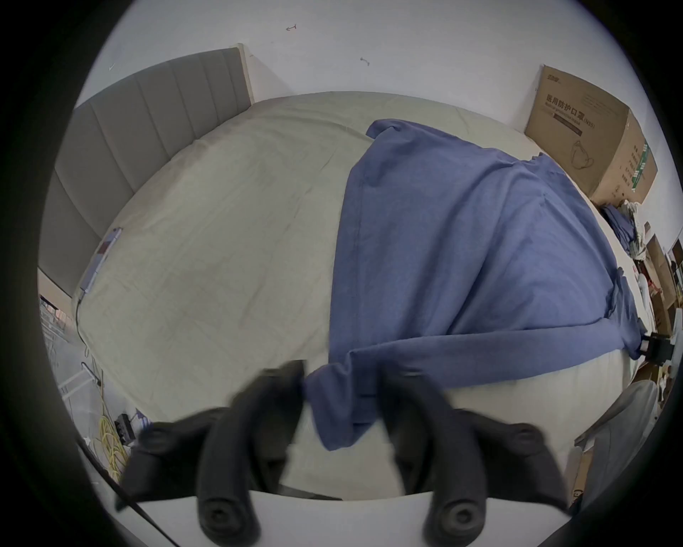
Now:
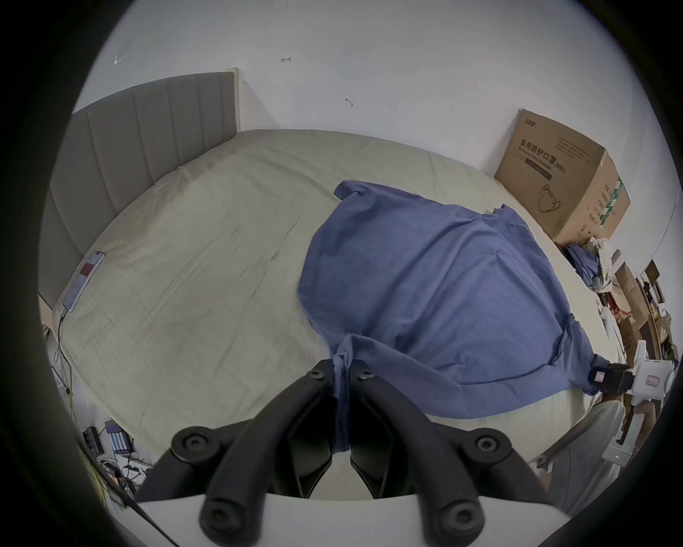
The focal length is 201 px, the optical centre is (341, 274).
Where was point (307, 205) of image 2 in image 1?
[339, 146]
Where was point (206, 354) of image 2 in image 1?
[229, 302]
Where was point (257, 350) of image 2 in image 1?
[293, 289]
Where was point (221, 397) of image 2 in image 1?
[247, 354]
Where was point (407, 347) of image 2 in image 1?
[476, 280]
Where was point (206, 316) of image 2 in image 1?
[230, 259]
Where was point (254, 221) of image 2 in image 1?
[282, 164]
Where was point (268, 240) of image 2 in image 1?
[300, 177]
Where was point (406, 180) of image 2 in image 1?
[438, 126]
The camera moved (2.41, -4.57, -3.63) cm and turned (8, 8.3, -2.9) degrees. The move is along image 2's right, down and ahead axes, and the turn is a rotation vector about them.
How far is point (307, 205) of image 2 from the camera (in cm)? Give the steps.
Same point in image 1: (339, 146)
Lens distortion: too large to triangulate
Depth ≈ 35.4 cm
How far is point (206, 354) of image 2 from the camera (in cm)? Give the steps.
Same point in image 1: (229, 302)
Lens distortion: too large to triangulate
Depth ≈ 16.7 cm
